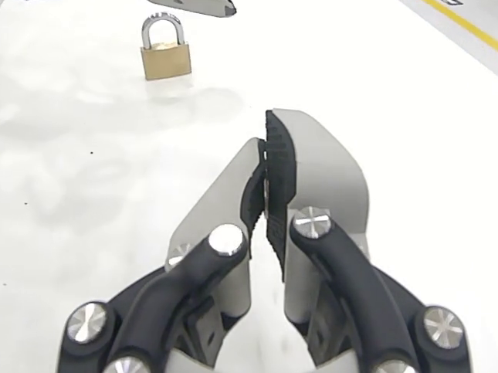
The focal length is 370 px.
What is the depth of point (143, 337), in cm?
6.4
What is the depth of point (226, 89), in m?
0.354
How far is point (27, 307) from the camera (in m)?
0.196
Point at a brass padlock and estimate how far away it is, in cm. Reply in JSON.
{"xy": [162, 59], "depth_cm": 35.3}
